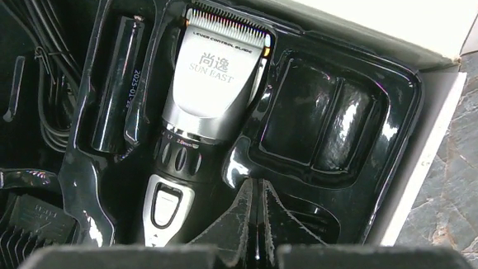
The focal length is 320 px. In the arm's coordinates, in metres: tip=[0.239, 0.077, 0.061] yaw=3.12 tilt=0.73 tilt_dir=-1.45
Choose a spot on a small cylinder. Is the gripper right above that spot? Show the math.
Small cylinder: at (124, 74)
Where the gripper would land: (258, 186)
Gap right in the picture: about -0.062 m
Gap up in the picture: about 0.052 m
Picture right, in the arm's axes = (cos(yaw), sin(yaw)) = (cos(3.12), sin(3.12)) = (-1.000, 0.022)
Picture up, in the arm's axes = (-sin(yaw), cos(yaw)) = (-0.022, -1.000)
Move = gap right * picture right + gap up * picture up = -0.062 * (-1.000, 0.022) + 0.052 * (-0.022, -1.000) = (0.061, -0.053) m
Goal = tip + move = (0.239, 0.077) + (0.061, -0.053) = (0.300, 0.024) m
Length of the move = sqrt(0.061^2 + (-0.053)^2) = 0.081 m
Lined up (within 0.02 m)? 0.081 >= 0.02, so no
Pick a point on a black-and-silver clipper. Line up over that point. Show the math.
Black-and-silver clipper: at (220, 63)
Where the gripper would land: (258, 186)
Gap right in the picture: about -0.018 m
Gap up in the picture: about 0.057 m
Picture right, in the arm's axes = (cos(yaw), sin(yaw)) = (cos(3.12), sin(3.12)) = (-1.000, 0.022)
Picture up, in the arm's axes = (-sin(yaw), cos(yaw)) = (-0.022, -1.000)
Move = gap right * picture right + gap up * picture up = -0.018 * (-1.000, 0.022) + 0.057 * (-0.022, -1.000) = (0.017, -0.057) m
Goal = tip + move = (0.239, 0.077) + (0.017, -0.057) = (0.256, 0.020) m
Length of the move = sqrt(0.017^2 + (-0.057)^2) = 0.059 m
Lined up already (within 0.02 m)? 0.059 >= 0.02, so no
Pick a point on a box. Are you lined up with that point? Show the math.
Box: at (406, 1)
Where the gripper would land: (258, 186)
Gap right in the picture: about 0.059 m
Gap up in the picture: about 0.077 m
Picture right, in the arm's axes = (cos(yaw), sin(yaw)) = (cos(3.12), sin(3.12)) = (-1.000, 0.022)
Picture up, in the arm's axes = (-sin(yaw), cos(yaw)) = (-0.022, -1.000)
Move = gap right * picture right + gap up * picture up = 0.059 * (-1.000, 0.022) + 0.077 * (-0.022, -1.000) = (-0.061, -0.076) m
Goal = tip + move = (0.239, 0.077) + (-0.061, -0.076) = (0.178, 0.001) m
Length of the move = sqrt((-0.061)^2 + (-0.076)^2) = 0.097 m
Lined up (within 0.02 m)? 0.097 >= 0.02, so no
